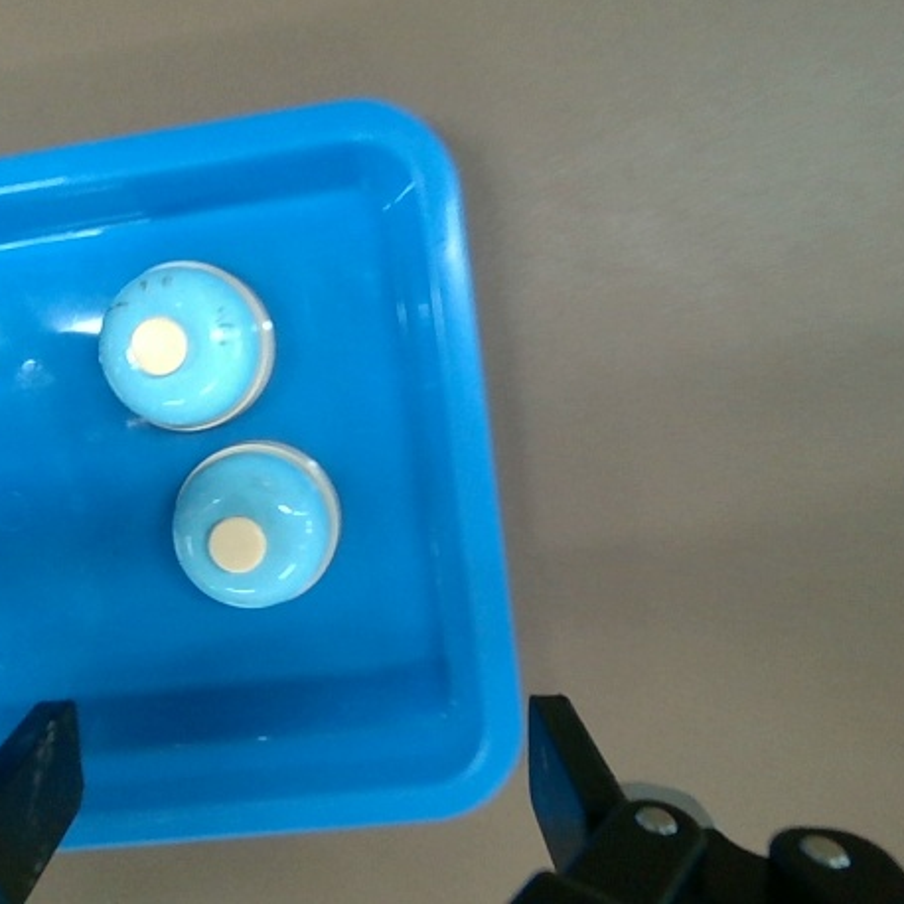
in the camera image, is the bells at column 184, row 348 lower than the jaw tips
Nope.
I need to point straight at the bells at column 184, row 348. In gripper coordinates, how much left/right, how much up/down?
It's 47 mm to the left and 77 mm up.
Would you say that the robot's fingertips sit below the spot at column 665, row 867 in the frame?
Nope.
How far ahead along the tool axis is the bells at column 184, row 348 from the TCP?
Around 110 mm to go.
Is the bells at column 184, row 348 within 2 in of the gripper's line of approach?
nope
